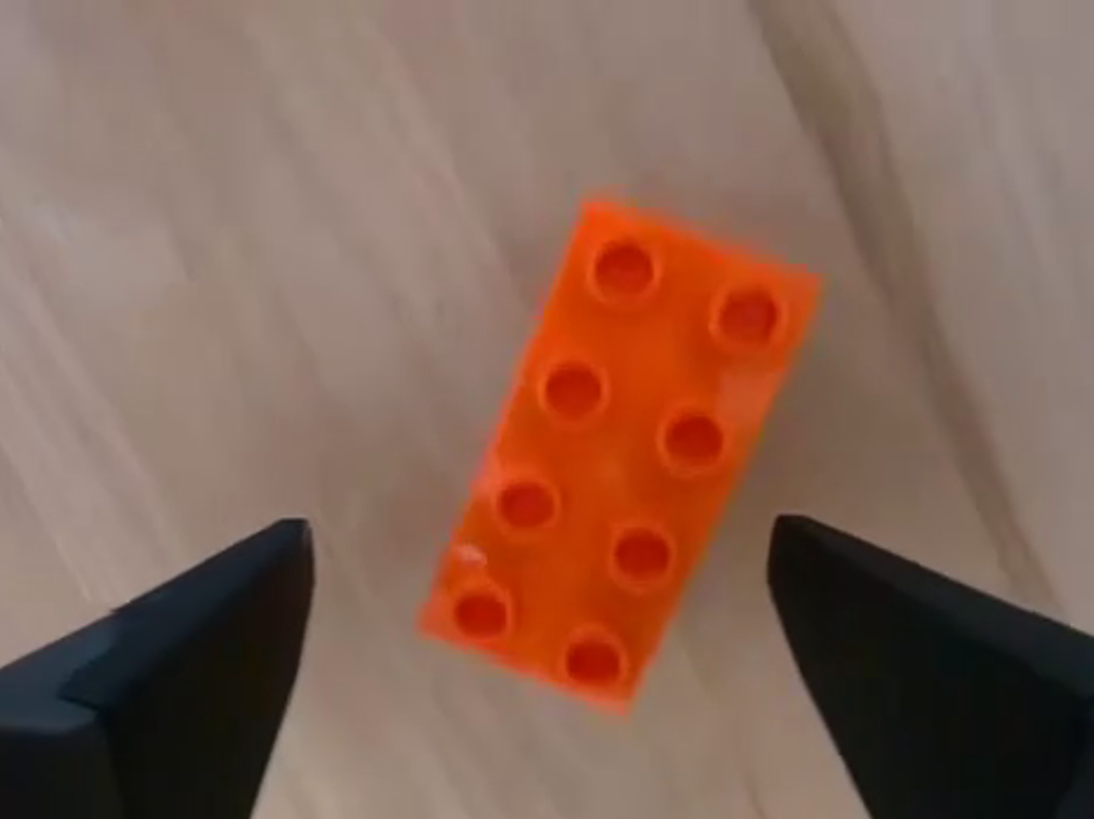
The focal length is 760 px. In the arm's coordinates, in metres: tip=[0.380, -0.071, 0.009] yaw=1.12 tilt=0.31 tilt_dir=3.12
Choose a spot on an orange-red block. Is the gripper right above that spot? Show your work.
Orange-red block: at (674, 321)
Going straight down, the gripper lands at: (545, 563)
Gap right in the picture ≈ 0.016 m
Gap up in the picture ≈ 0.033 m
Picture right, in the arm's axes = (cos(yaw), sin(yaw)) = (cos(1.12), sin(1.12)) = (0.436, 0.900)
Picture up, in the arm's axes = (-sin(yaw), cos(yaw)) = (-0.900, 0.436)
Move = gap right × picture right + gap up × picture up = 0.016 × (0.436, 0.900) + 0.033 × (-0.900, 0.436) = (-0.023, 0.029) m
Goal = tip + move = (0.380, -0.071) + (-0.023, 0.029) = (0.357, -0.042) m
Length of the move = √((-0.023)² + 0.029²) = 0.037 m
Lined up (within 0.02 m)? 0.037 ≥ 0.02, so no
